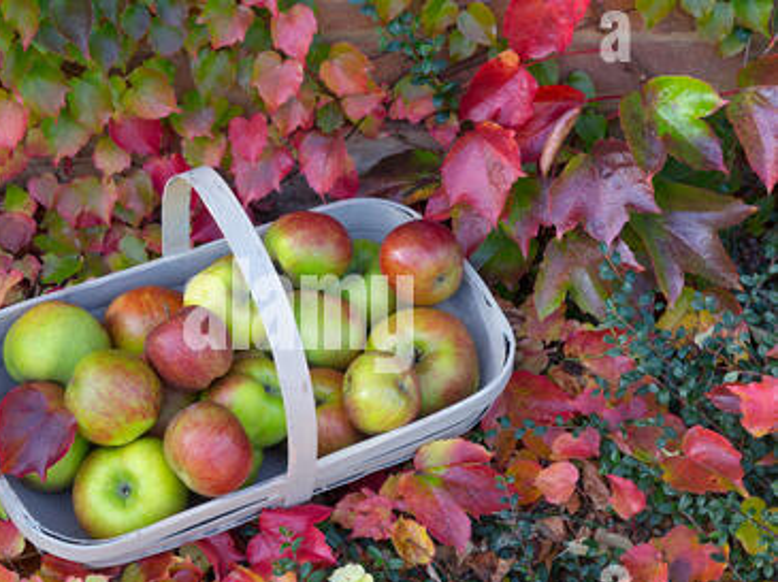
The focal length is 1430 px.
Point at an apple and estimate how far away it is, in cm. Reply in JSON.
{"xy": [126, 489], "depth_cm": 92.5}
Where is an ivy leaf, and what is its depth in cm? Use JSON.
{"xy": [689, 235], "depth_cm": 104.7}
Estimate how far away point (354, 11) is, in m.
1.08
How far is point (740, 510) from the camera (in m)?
0.92
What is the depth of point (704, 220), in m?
1.04
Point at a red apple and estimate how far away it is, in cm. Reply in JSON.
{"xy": [431, 352], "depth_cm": 98.3}
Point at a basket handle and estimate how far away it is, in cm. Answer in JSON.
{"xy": [265, 303], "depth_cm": 86.2}
